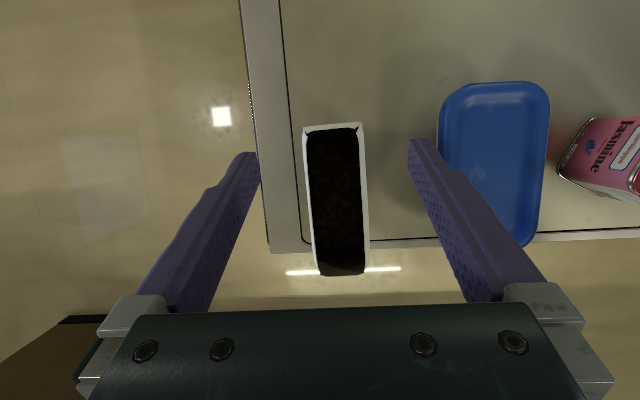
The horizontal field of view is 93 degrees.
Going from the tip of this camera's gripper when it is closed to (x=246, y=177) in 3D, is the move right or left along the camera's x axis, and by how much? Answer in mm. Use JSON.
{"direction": "left", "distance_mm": 42}

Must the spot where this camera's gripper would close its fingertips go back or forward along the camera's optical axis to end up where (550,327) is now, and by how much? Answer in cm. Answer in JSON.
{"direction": "back", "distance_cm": 10.1}

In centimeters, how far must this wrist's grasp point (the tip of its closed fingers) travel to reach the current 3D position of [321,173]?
11.3

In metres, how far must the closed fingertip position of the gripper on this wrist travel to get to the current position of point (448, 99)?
0.188

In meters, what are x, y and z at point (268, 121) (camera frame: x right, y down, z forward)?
(-0.062, -0.094, 0.370)

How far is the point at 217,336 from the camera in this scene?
60 mm

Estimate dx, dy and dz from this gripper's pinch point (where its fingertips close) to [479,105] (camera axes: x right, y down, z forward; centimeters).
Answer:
(14.5, -6.8, 12.6)

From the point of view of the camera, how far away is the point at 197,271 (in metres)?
0.095

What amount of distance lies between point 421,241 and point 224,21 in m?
1.141

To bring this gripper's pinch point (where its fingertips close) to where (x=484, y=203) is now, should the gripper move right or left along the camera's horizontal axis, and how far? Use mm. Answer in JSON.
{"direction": "right", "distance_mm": 49}

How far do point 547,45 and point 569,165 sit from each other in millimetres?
133

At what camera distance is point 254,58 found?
1.168ft

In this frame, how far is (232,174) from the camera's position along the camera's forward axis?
14.3cm

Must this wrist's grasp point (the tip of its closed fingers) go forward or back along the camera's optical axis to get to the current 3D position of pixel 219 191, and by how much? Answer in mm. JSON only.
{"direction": "back", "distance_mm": 37}

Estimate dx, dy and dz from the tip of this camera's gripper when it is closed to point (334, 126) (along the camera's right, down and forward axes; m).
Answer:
(0.004, -0.028, 0.043)

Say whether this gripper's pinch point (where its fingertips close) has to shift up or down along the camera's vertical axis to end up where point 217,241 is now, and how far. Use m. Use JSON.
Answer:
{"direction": "down", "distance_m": 0.037}

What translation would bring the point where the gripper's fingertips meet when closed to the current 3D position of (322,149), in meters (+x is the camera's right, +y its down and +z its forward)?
(-0.004, -0.023, 0.106)

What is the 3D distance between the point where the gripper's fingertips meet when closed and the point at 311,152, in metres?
0.110

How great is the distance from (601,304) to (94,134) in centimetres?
220.5

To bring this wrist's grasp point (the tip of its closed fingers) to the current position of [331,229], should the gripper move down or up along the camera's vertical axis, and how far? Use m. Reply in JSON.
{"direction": "down", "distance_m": 0.048}
